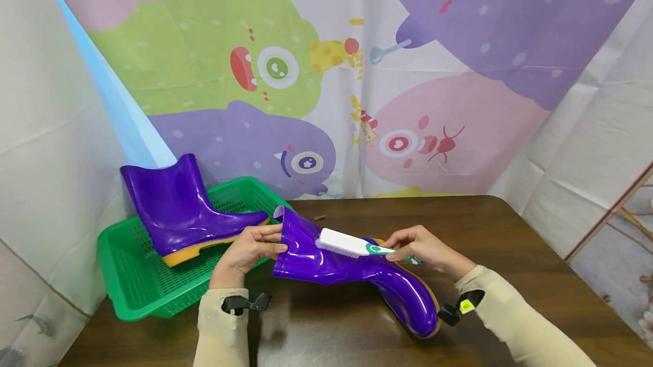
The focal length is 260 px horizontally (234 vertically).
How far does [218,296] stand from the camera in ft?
1.265

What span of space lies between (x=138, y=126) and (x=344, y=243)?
0.550m

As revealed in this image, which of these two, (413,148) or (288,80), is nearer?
(288,80)

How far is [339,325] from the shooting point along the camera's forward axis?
0.473 meters

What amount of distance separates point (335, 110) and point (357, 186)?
0.888ft

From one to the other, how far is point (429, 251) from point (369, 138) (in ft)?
1.080

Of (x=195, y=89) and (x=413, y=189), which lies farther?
(x=413, y=189)

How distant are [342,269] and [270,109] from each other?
386mm

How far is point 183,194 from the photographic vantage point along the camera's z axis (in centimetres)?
60.3

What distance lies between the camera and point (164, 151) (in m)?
0.634

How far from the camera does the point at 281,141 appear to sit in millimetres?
606

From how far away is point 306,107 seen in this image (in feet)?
1.797

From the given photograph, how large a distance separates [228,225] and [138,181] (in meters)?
0.229

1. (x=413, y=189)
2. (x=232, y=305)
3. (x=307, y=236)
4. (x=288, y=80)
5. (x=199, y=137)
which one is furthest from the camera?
(x=413, y=189)

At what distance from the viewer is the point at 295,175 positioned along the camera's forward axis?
2.293ft

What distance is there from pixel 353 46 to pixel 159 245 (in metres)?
0.583

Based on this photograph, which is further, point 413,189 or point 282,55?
point 413,189

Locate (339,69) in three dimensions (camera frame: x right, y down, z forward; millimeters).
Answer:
(21, -255, 512)

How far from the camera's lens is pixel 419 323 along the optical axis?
40.8 centimetres

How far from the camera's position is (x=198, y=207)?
57.6cm

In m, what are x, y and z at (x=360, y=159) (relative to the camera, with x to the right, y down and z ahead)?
(0.085, -0.073, 0.695)

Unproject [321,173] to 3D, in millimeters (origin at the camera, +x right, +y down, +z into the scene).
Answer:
(-21, -31, 698)

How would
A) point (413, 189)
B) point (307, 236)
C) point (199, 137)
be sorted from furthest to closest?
point (413, 189) → point (199, 137) → point (307, 236)
